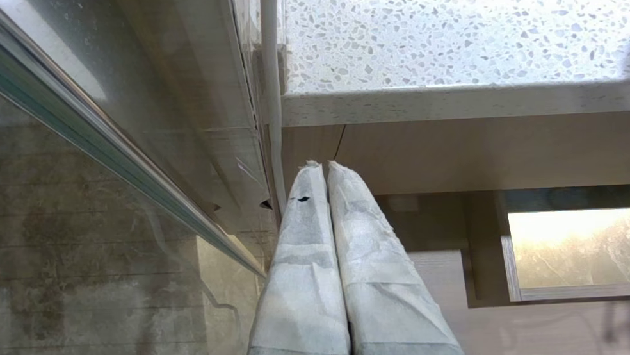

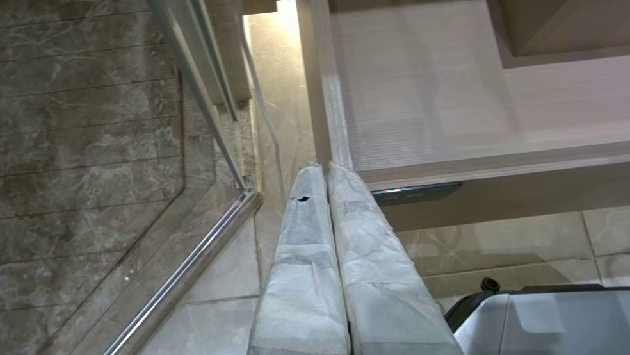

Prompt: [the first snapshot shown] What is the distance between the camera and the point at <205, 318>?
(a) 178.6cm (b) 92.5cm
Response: b

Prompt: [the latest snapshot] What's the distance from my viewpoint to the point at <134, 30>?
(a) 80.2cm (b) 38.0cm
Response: a

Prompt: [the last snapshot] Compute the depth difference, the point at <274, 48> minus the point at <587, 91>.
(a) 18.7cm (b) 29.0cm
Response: b

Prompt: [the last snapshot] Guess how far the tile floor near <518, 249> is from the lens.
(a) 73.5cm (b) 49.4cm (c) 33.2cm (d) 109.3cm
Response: a

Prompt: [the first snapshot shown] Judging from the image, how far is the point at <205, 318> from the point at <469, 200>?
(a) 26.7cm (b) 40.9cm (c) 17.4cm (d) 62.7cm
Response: d

